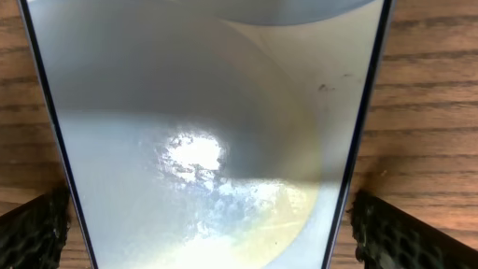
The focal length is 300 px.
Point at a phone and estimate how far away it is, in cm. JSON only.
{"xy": [206, 35], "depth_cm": 7.0}
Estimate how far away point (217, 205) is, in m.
0.092
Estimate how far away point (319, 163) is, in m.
0.086
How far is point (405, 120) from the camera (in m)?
0.081
